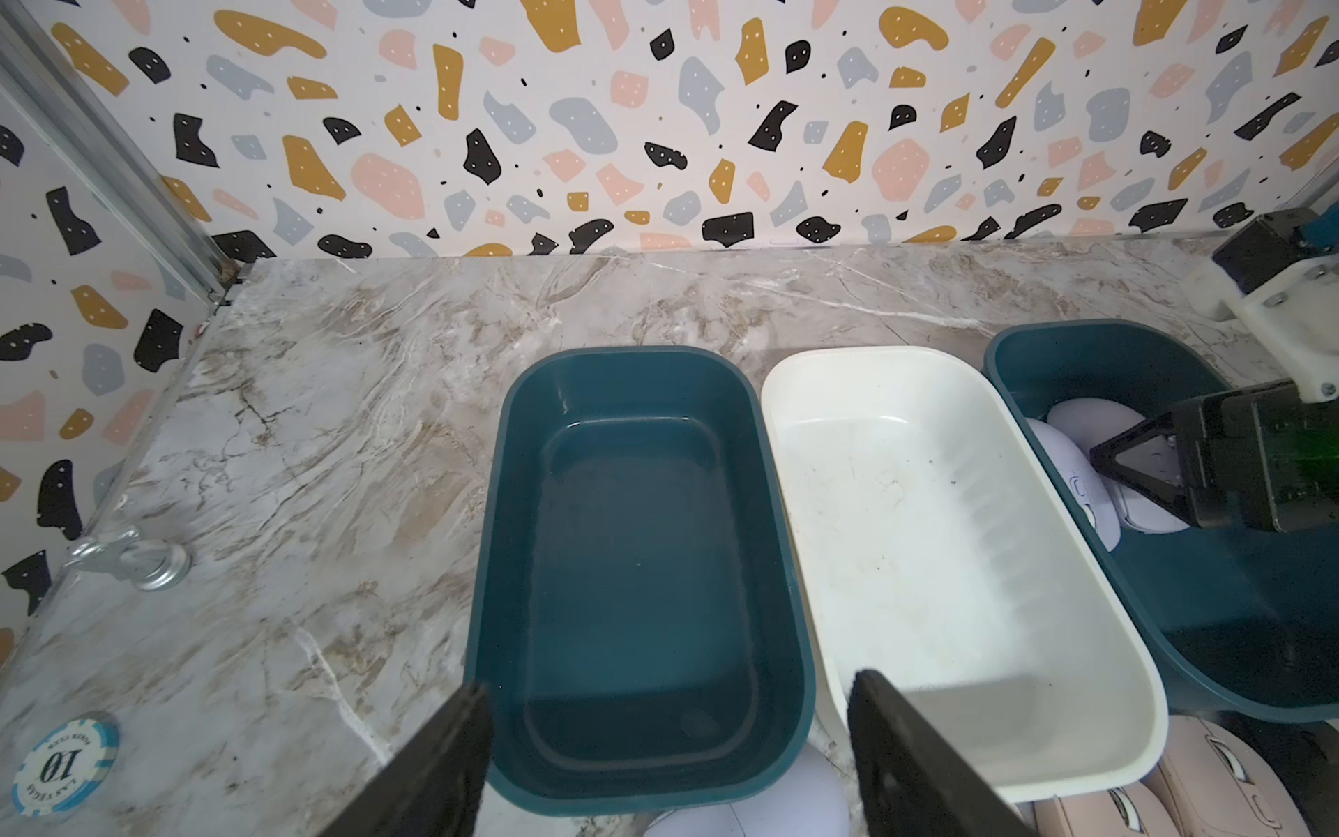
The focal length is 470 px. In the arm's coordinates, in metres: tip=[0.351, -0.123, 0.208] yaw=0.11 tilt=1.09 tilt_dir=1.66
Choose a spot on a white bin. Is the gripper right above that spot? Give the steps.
White bin: pixel (959, 594)
Where the gripper would land: (648, 761)
Gap right in the picture ≈ 0.202 m
Gap up in the picture ≈ 0.085 m
Picture right, in the arm's axes = (cos(yaw), sin(yaw)) = (cos(0.11), sin(0.11)) = (0.994, 0.110)
Picture up, in the arm's axes = (-sin(yaw), cos(yaw)) = (-0.110, 0.994)
Move = gap right × picture right + gap up × picture up = 0.202 × (0.994, 0.110) + 0.085 × (-0.110, 0.994) = (0.191, 0.107) m
Target = tip + move = (0.351, -0.123) + (0.191, 0.107) = (0.542, -0.016) m
Length of the move = √(0.191² + 0.107²) = 0.219 m
Lined up (within 0.02 m)? 0.219 ≥ 0.02, so no
